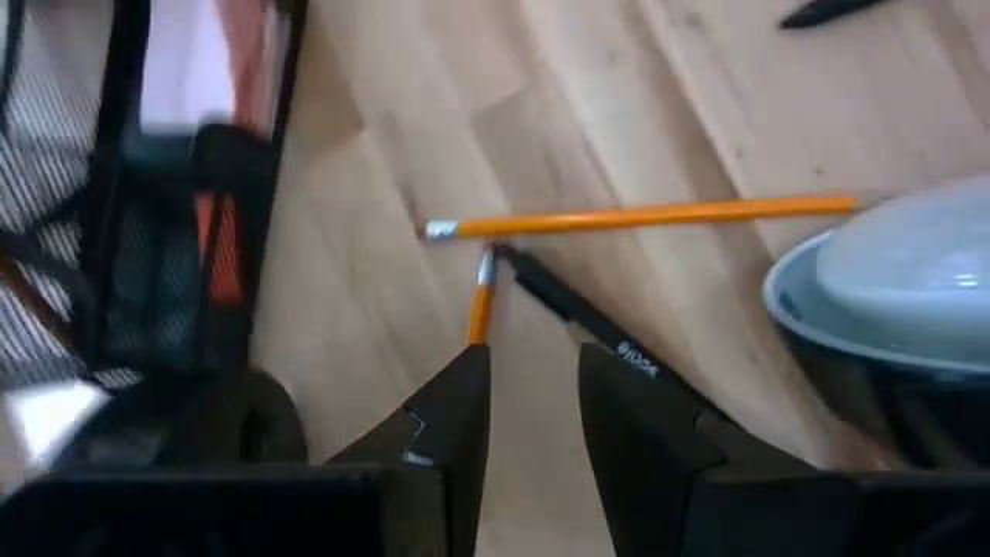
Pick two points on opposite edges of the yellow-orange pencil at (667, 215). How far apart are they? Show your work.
Real span ≈ 18.5 cm
Edges: (420, 232), (864, 202)
Span in the image = √((864 − 420)² + (232 − 202)²) = 445 px
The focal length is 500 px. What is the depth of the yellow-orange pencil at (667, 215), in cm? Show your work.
Distance = focal length × real span / span in the image = 500 × 18.5 / 445 = 20.8 cm
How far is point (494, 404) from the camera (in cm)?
22.7
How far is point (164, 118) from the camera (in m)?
0.244
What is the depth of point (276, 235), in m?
0.245
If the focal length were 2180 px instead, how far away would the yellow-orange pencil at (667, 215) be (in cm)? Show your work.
Distance = focal length × real span / span in the image = 2180 × 18.5 / 445 = 90.6 cm
